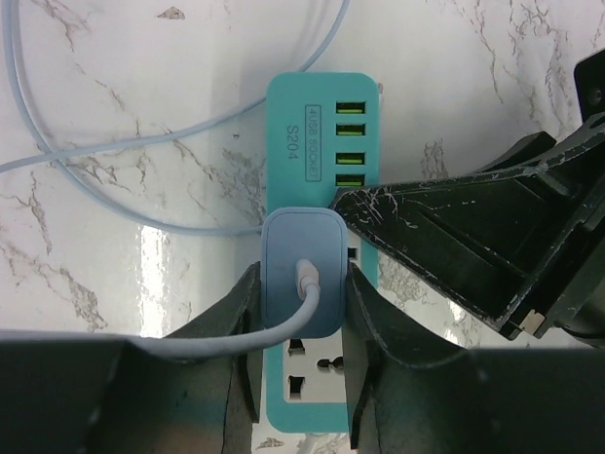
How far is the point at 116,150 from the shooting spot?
180 mm

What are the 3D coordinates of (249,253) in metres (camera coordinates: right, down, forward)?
(-0.027, 0.014, 0.200)

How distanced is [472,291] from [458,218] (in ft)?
0.096

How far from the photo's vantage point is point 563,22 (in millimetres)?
223

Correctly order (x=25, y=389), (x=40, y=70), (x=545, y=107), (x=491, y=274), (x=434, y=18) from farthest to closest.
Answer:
1. (x=545, y=107)
2. (x=434, y=18)
3. (x=40, y=70)
4. (x=491, y=274)
5. (x=25, y=389)

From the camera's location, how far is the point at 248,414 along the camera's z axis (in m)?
0.080

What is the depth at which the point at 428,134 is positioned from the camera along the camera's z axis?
0.213 m

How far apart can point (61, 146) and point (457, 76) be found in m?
0.207

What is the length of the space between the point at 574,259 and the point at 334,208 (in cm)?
9.4

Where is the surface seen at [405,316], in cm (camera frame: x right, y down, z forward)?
(2.5, 2.2, 9.2)

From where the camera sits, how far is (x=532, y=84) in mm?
224

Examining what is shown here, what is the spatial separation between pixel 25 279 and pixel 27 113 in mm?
76

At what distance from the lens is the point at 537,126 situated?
0.228 meters

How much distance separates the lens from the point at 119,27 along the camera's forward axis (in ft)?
0.573

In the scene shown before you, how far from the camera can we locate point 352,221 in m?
0.156

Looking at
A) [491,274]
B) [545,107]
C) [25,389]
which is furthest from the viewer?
[545,107]

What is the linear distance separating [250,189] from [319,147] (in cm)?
5.0

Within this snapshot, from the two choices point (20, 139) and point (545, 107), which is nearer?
point (20, 139)

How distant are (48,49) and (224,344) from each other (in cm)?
17.0

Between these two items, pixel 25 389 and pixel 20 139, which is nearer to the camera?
pixel 25 389

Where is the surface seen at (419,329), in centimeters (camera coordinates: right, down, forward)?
(2.6, 2.3, 8.3)

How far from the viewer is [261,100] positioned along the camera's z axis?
19.2cm

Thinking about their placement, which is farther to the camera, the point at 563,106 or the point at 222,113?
the point at 563,106
